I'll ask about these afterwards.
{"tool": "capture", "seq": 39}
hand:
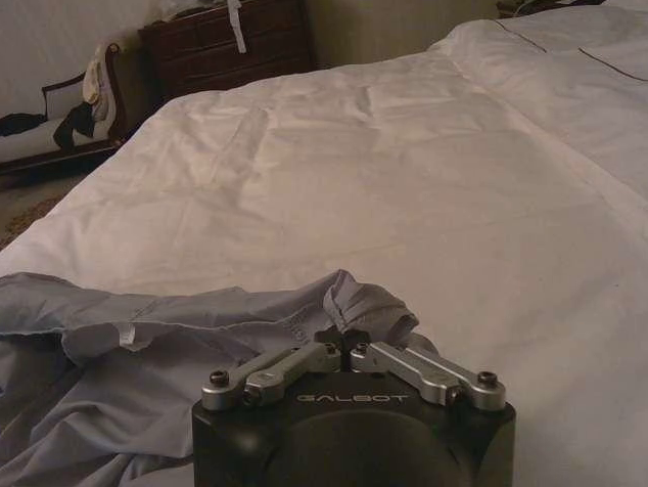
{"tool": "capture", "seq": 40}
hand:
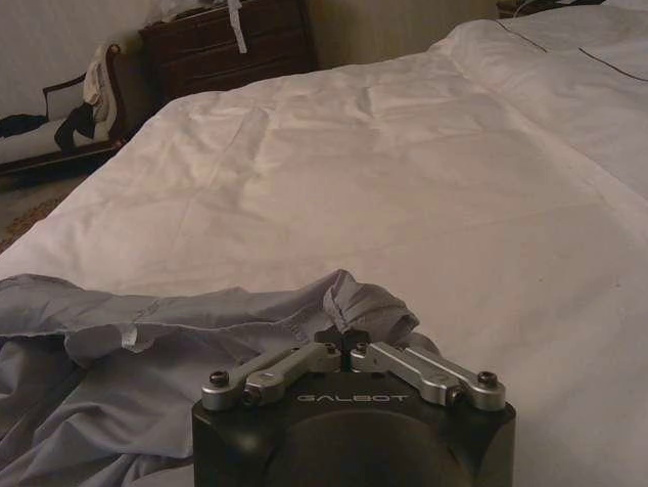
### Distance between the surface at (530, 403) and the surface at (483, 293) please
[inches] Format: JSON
{"result_in": 5.1}

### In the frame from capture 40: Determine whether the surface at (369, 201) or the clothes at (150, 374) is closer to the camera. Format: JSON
{"result": "clothes at (150, 374)"}

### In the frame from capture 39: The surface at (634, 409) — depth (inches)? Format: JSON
{"result_in": 11.7}

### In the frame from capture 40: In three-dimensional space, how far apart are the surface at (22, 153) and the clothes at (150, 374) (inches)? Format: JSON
{"result_in": 136.8}

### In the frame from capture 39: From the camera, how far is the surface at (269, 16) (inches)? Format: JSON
{"result_in": 107.4}

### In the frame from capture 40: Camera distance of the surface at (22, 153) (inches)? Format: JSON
{"result_in": 117.6}

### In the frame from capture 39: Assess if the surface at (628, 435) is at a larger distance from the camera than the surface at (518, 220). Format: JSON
{"result": false}

